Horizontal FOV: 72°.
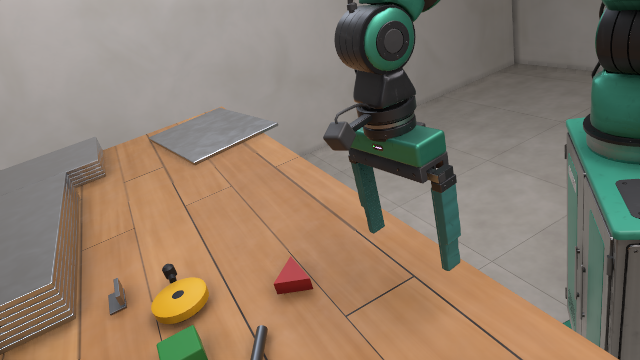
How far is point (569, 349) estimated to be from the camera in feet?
1.590

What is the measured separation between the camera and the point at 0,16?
2.096 meters

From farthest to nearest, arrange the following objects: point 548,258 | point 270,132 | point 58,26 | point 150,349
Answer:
point 270,132 → point 58,26 → point 548,258 → point 150,349

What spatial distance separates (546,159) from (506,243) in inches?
29.03

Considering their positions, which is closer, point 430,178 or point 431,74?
point 430,178

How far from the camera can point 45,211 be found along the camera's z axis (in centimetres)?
100.0

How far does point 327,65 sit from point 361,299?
2.501m

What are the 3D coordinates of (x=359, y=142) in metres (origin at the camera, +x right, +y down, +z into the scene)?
(0.050, -0.047, 0.554)

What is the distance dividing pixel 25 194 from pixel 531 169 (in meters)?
2.134

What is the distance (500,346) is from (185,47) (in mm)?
2424

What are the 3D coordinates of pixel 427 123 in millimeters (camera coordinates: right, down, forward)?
(749, -394, 3055)

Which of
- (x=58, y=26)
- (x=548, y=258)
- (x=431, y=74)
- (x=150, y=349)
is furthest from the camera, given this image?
(x=431, y=74)

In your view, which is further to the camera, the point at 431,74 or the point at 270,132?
the point at 431,74

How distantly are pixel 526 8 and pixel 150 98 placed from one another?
2.885 meters

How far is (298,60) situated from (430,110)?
1.076 m

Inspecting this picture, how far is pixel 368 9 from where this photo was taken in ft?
1.484

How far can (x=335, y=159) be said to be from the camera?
9.500 feet

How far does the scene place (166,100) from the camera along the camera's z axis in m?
2.553

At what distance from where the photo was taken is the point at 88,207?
3.885 feet

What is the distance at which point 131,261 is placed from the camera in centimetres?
87.9

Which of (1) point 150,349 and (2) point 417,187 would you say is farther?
(2) point 417,187

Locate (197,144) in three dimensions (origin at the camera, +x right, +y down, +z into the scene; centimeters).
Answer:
(-39.1, -11.3, 139.7)

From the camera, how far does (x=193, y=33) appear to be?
250.7 cm
